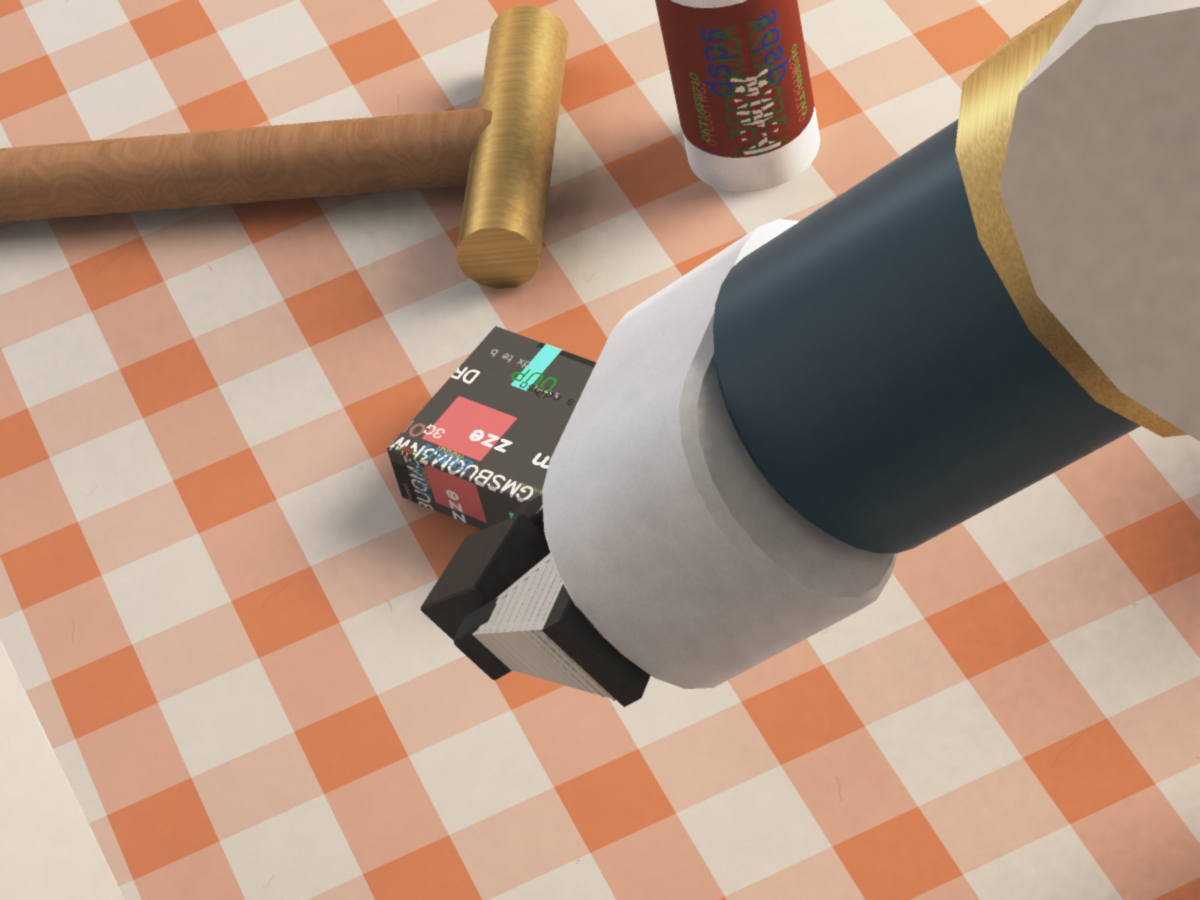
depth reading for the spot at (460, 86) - 1101 mm.
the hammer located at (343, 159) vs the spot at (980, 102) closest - The spot at (980, 102).
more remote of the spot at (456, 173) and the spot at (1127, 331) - The spot at (456, 173).
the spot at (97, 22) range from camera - 1163 mm.
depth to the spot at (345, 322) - 1029 mm.
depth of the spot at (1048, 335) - 546 mm.
